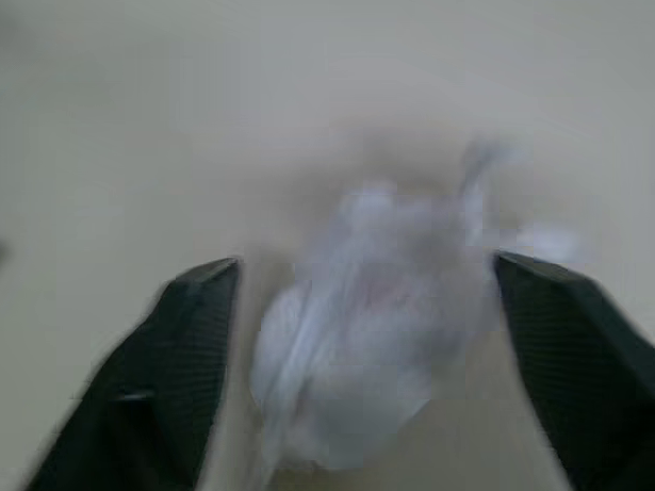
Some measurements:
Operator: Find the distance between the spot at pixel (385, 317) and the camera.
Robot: 9.9 cm.
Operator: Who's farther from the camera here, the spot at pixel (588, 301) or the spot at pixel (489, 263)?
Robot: The spot at pixel (489, 263).
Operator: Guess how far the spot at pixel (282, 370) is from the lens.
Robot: 9.4 cm.
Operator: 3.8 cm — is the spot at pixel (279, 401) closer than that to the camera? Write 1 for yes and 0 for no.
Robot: 0
